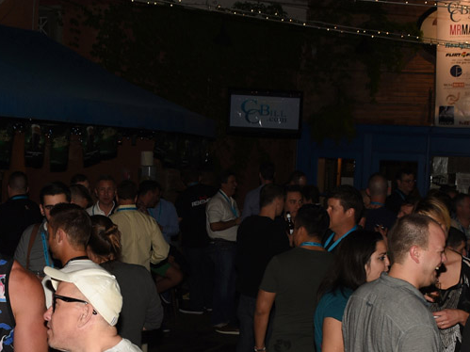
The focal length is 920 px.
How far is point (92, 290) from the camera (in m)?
2.653
